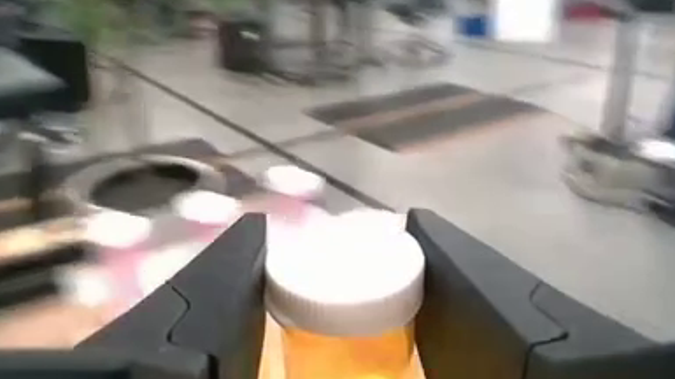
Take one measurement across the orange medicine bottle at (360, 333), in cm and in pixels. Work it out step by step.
Actual span ≈ 2.1 cm
Edge pixels: (283, 333), (412, 333)
Apparent span = 412 - 283 = 129 px
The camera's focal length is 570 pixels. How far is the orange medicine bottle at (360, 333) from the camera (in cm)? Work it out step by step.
Depth = focal length × actual span / apparent span = 570 × 2.1 / 129 = 9.3 cm
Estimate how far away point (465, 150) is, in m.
2.920
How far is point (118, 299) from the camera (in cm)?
33.6
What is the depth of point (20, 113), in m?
0.932
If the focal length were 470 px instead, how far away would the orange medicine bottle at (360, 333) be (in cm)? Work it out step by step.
Depth = focal length × actual span / apparent span = 470 × 2.1 / 129 = 7.7 cm
